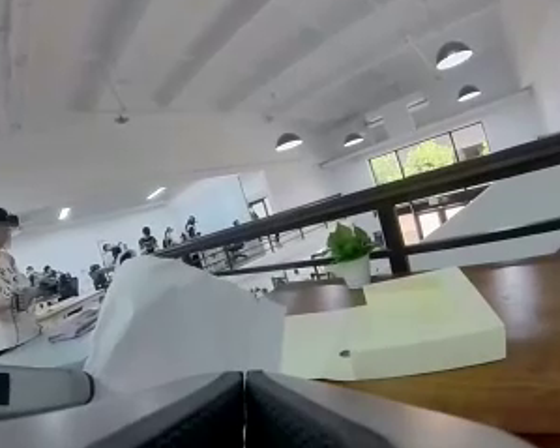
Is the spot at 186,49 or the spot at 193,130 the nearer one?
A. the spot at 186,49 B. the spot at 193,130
A

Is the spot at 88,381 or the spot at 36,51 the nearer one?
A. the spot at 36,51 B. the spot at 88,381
B

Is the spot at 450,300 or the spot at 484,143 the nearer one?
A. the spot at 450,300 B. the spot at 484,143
A

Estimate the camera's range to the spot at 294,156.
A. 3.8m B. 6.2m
B

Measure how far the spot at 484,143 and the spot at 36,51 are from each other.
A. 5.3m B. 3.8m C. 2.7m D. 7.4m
D

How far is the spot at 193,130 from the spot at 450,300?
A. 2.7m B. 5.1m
B

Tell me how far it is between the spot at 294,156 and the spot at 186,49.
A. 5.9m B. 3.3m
B

